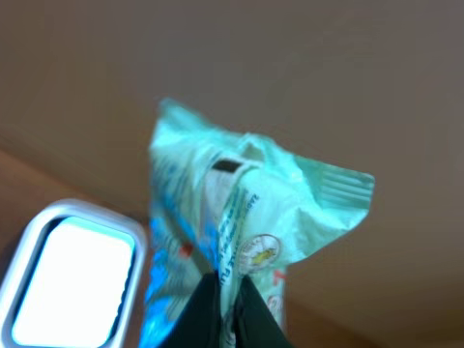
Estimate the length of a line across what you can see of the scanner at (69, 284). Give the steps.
True size ≈ 9.0 cm
Opposite edges: (7, 268), (134, 302)
Apparent size = √((134 - 7)² + (302 - 268)²) = 131 px
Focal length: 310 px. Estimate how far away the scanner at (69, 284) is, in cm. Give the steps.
Depth = focal length × true size / apparent size = 310 × 9.0 / 131 = 21.3 cm
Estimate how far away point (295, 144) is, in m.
0.290
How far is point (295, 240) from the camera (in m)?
0.094
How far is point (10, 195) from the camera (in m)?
0.287
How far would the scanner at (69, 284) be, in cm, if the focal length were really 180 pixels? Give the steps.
Depth = focal length × true size / apparent size = 180 × 9.0 / 131 = 12.4 cm
